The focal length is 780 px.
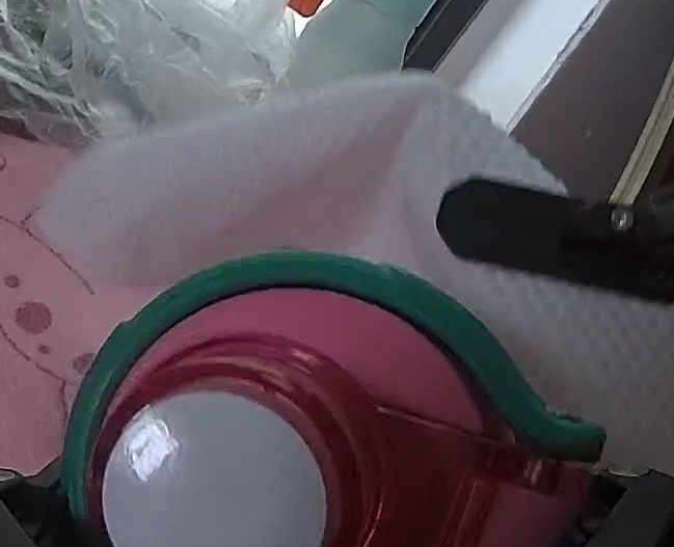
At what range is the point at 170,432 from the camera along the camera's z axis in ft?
0.34

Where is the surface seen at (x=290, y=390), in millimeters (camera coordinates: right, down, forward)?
(-6, 16, 103)

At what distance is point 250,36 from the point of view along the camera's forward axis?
398mm

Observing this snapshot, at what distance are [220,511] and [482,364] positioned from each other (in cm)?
4.4

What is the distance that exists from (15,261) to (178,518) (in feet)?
0.62

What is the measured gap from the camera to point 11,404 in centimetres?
21.0

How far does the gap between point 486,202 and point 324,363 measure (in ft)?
0.24

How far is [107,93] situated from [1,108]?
0.05m

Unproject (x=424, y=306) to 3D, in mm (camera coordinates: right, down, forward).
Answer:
(13, 5, 114)

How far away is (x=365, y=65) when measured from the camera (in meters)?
0.44

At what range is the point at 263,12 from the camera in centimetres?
39.7

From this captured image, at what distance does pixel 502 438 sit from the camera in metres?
0.11

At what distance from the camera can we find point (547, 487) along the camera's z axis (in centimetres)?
10.9

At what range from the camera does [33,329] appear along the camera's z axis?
0.24 metres

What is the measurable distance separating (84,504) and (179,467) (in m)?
0.02

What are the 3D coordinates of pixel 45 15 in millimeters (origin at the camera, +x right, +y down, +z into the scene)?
(-156, -138, 377)

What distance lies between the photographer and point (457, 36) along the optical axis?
676 millimetres
